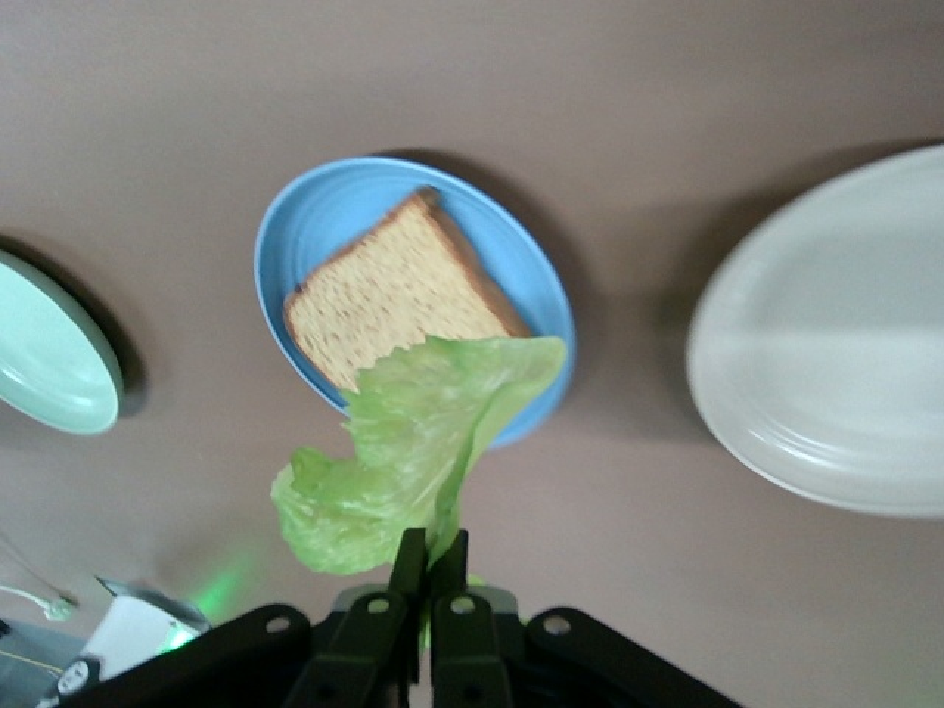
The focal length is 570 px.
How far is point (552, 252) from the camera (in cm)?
32.4
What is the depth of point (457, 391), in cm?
18.2
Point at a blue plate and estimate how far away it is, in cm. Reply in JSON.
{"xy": [342, 198], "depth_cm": 32.4}
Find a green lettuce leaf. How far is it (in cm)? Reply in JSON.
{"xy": [431, 406], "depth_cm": 18.2}
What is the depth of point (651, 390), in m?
0.36
